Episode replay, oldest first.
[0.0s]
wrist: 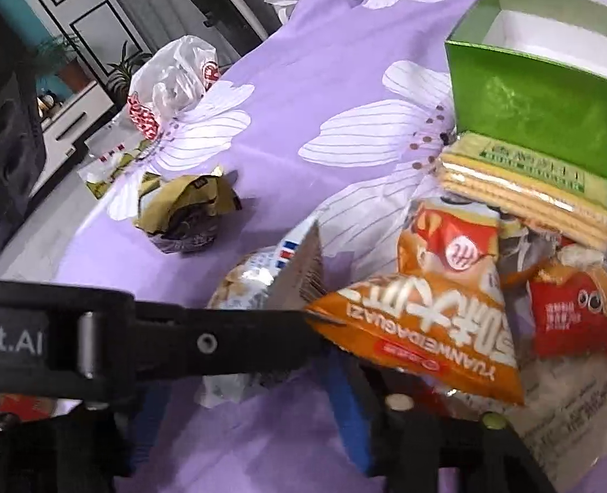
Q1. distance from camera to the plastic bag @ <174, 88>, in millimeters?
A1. 649 millimetres

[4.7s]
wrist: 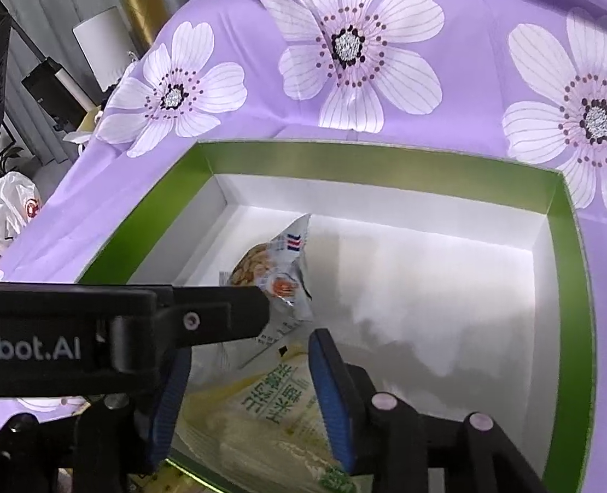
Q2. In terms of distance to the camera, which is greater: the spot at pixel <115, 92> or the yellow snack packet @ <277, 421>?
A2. the spot at pixel <115, 92>

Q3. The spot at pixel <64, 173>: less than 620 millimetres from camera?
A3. no

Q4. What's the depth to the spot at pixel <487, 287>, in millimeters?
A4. 198 millimetres

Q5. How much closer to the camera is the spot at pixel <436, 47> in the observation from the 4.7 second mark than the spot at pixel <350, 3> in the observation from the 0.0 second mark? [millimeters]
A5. 112 millimetres

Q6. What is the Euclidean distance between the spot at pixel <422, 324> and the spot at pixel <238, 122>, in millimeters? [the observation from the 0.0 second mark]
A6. 253 millimetres

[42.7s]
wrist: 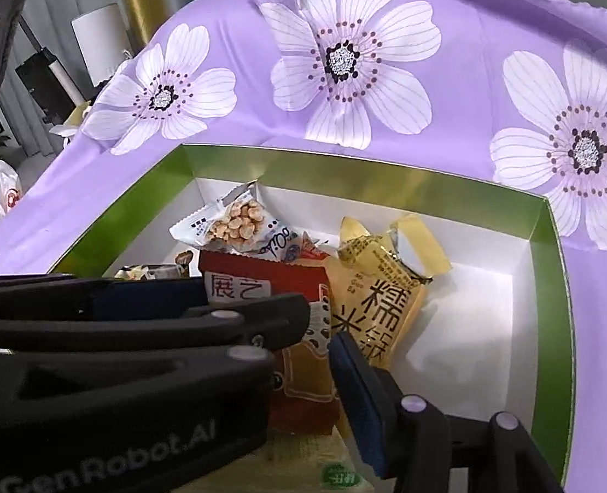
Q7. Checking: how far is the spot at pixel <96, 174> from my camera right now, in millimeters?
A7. 365 millimetres

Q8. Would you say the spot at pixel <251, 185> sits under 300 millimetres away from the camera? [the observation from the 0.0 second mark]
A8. yes

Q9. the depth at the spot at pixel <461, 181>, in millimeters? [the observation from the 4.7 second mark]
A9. 193 millimetres

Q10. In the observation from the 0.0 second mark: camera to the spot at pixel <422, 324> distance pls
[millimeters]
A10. 93 millimetres

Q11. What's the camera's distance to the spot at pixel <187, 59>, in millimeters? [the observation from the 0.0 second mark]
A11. 624 millimetres

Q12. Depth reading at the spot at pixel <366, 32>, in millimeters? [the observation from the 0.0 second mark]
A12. 335 millimetres

